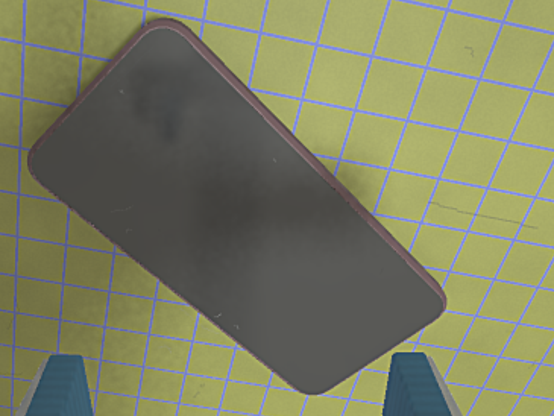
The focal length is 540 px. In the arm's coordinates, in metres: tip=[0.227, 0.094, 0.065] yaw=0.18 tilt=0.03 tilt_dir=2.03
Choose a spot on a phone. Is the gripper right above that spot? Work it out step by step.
Phone: at (232, 211)
Where the gripper would land: (237, 203)
Error right in the image ≈ -0.002 m
Error up in the image ≈ -0.004 m
Image right, in the arm's axes = (cos(yaw), sin(yaw)) = (cos(0.18), sin(0.18)) = (0.984, 0.179)
Image up, in the arm's axes = (-sin(yaw), cos(yaw)) = (-0.179, 0.984)
Move = error right × image right + error up × image up = -0.002 × (0.984, 0.179) + (-0.004) × (-0.179, 0.984) = (-0.001, -0.004) m
Goal = tip + move = (0.227, 0.094) + (-0.001, -0.004) = (0.226, 0.090) m
Distance to move = √((-0.001)² + (-0.004)²) = 0.004 m
Lined up (within 0.02 m)? 0.004 < 0.02, so yes
